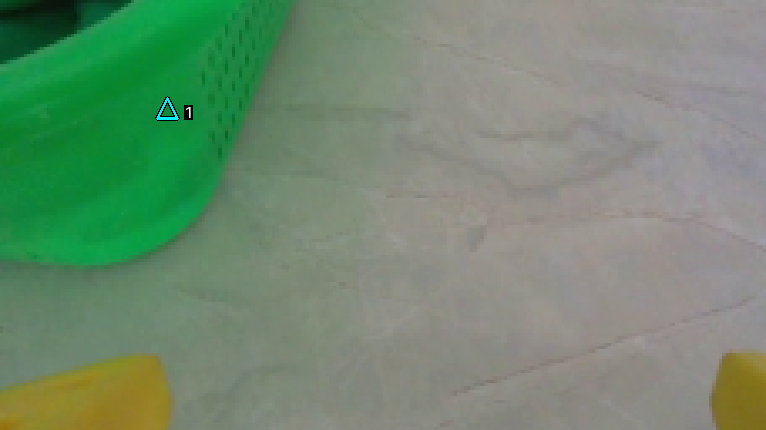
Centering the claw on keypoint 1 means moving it 6.5 cm to the left and 3.1 cm up.
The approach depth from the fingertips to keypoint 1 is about 5.5 cm.
